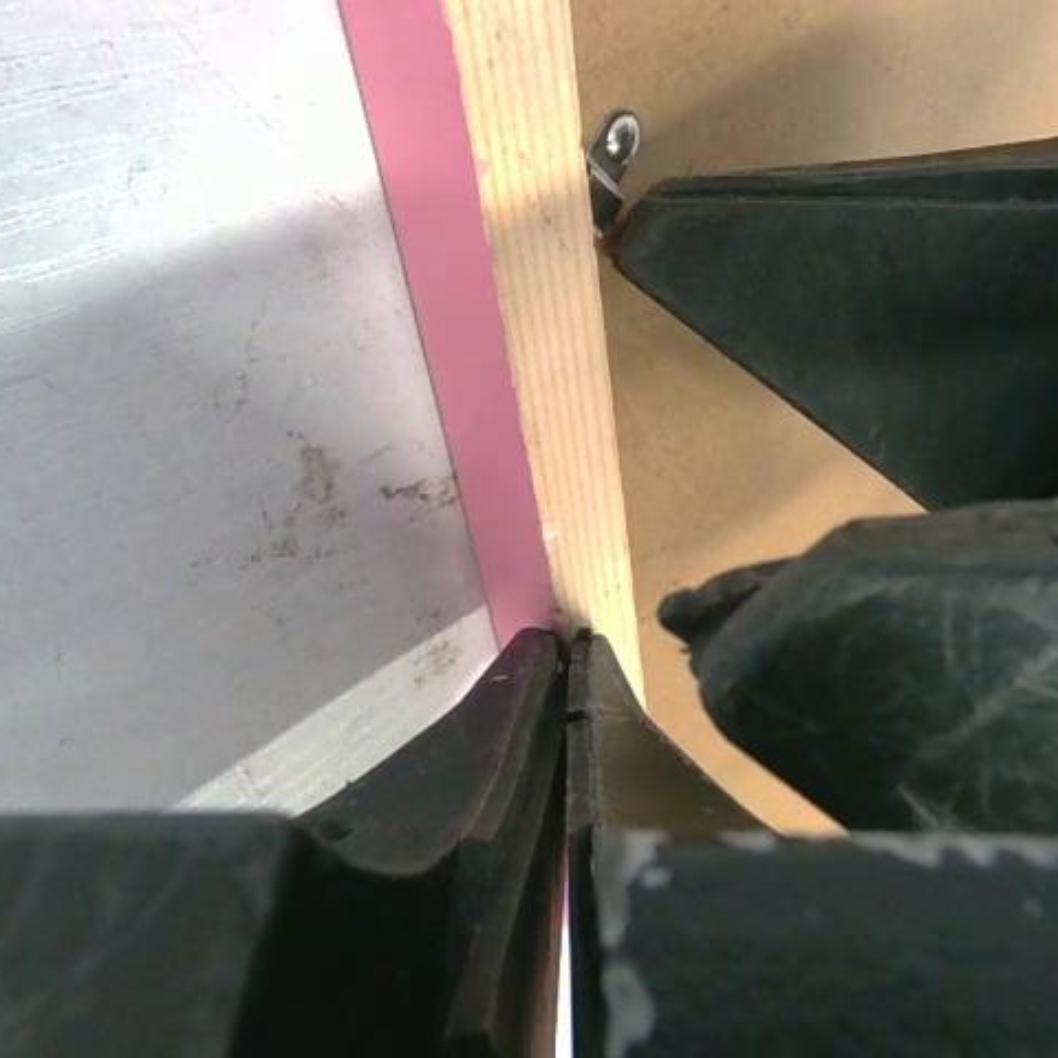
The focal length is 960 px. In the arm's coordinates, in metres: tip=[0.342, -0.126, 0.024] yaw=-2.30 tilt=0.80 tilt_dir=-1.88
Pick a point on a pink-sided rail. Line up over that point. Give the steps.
Pink-sided rail: at (510, 552)
Spot straight below the gripper: (504, 605)
Offset right in the picture ≈ -0.004 m
Offset up in the picture ≈ 0.017 m
Picture right, in the arm's axes = (cos(yaw), sin(yaw)) = (cos(-2.30), sin(-2.30)) = (-0.666, -0.746)
Picture up, in the arm's axes = (-sin(yaw), cos(yaw)) = (0.746, -0.666)
Move = offset right * picture right + offset up * picture up = -0.004 * (-0.666, -0.746) + 0.017 * (0.746, -0.666) = (0.015, -0.008) m
Goal = tip + move = (0.342, -0.126) + (0.015, -0.008) = (0.357, -0.134) m
Length of the move = sqrt(0.015^2 + (-0.008)^2) = 0.017 m
Lined up already (within 0.02 m)? 0.017 < 0.02, so yes
